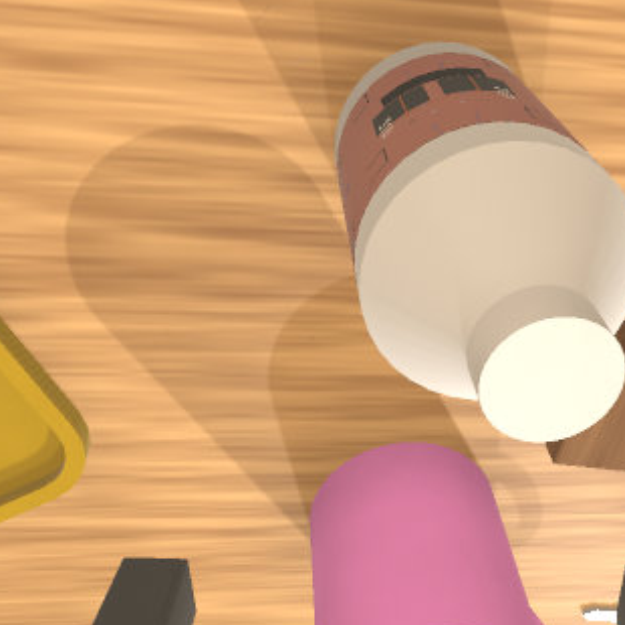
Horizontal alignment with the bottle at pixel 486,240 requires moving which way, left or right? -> right
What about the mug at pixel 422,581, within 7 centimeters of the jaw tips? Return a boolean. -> False
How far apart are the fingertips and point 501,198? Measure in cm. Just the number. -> 8.7
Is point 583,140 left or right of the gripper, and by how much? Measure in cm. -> right: 5.9
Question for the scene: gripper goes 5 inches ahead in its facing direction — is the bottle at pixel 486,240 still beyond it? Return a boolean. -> False
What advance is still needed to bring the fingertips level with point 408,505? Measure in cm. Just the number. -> 14.9
